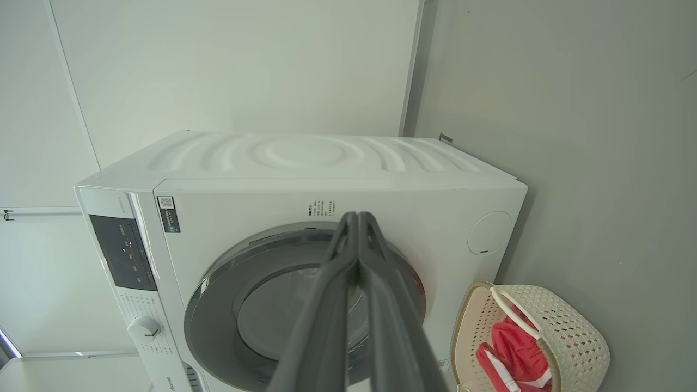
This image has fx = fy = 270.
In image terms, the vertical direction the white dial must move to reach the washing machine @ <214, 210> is up.
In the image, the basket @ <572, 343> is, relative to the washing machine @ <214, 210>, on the right.
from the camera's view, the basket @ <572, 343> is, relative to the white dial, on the right.
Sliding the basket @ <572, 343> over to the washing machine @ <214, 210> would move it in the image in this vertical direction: up.
